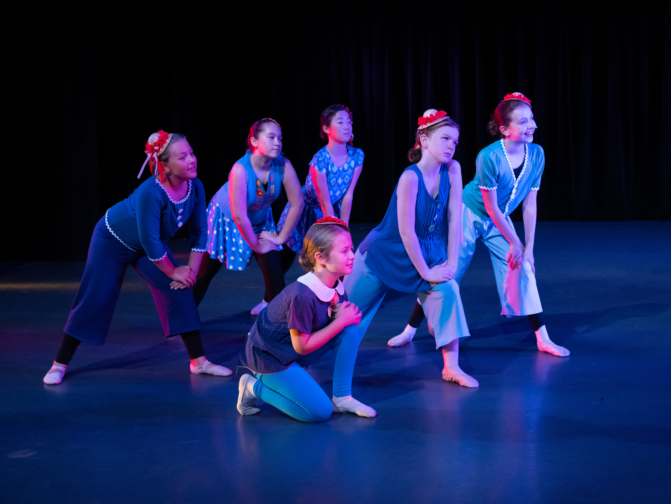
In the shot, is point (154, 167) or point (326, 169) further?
point (326, 169)

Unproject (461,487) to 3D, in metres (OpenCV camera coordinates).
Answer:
(0.36, 0.66, 2.03)

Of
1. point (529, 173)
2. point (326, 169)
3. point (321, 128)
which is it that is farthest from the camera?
point (321, 128)

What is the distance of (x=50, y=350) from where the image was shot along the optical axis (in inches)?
143

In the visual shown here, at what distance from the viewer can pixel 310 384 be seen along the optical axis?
8.36 ft

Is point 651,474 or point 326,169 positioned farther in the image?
point 326,169

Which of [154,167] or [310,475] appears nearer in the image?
[310,475]

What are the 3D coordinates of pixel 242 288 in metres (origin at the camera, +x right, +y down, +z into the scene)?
(-0.67, 0.26, 5.18)

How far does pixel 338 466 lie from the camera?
2.19 meters

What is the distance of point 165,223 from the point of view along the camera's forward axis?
3076 mm

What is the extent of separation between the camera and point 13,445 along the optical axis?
2.43 meters

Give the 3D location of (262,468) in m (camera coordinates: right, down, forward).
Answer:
(-0.22, 0.66, 2.20)

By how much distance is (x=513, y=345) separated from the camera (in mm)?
3520

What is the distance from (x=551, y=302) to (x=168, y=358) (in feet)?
7.61

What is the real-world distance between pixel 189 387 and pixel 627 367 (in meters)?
1.86

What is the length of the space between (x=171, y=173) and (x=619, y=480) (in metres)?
2.01

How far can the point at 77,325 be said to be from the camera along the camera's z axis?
3.12 meters

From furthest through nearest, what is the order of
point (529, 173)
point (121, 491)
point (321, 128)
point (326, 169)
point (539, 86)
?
point (539, 86)
point (321, 128)
point (326, 169)
point (529, 173)
point (121, 491)

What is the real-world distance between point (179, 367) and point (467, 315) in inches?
67.6

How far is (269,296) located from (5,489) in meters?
1.76

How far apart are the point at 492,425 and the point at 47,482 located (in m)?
1.43

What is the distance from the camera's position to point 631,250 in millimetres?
6295

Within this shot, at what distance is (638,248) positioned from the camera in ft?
21.0
